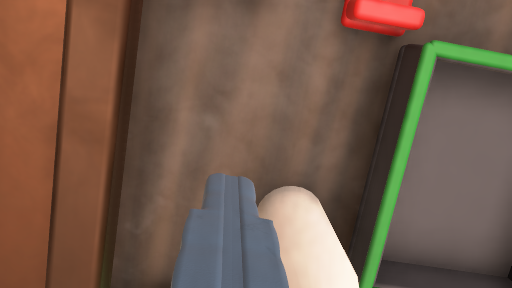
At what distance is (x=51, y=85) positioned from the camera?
0.365 m

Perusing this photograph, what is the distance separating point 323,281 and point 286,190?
0.473 feet

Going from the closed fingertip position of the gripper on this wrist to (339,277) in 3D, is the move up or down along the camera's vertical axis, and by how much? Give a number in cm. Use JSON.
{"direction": "down", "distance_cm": 6.5}

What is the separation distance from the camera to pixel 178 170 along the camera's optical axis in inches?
16.89

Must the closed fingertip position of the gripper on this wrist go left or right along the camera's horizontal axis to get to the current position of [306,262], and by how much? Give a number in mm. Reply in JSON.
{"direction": "right", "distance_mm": 48}

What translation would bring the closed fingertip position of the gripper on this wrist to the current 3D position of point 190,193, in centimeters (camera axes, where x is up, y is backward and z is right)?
(-2.3, -22.9, -5.1)

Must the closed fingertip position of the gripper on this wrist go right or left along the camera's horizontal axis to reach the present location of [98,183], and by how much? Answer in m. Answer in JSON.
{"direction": "left", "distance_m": 0.108}

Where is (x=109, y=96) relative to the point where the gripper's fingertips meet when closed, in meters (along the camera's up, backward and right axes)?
(0.061, -0.118, -0.094)

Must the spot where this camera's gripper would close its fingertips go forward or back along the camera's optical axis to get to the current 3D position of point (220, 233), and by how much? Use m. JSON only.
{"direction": "back", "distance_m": 0.065}

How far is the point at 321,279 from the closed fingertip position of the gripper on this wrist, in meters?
0.122

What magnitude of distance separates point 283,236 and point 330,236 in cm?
3.7

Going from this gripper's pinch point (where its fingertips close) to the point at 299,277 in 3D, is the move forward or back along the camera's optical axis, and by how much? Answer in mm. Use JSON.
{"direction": "forward", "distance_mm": 91}

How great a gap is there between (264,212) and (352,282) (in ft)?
0.402

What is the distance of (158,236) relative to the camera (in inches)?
17.54

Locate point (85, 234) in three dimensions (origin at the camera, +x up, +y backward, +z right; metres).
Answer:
(-0.072, -0.350, -0.135)

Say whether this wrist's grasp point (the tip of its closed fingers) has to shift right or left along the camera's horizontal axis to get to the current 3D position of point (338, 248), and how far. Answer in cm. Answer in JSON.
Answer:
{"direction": "right", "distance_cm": 7.5}

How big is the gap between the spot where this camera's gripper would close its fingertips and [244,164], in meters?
0.225

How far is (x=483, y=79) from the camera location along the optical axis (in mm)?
410

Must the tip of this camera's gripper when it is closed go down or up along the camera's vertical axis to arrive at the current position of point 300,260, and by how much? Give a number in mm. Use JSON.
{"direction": "down", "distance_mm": 55}

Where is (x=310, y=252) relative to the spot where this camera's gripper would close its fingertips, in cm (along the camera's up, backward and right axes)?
(-5.1, -10.5, 5.2)
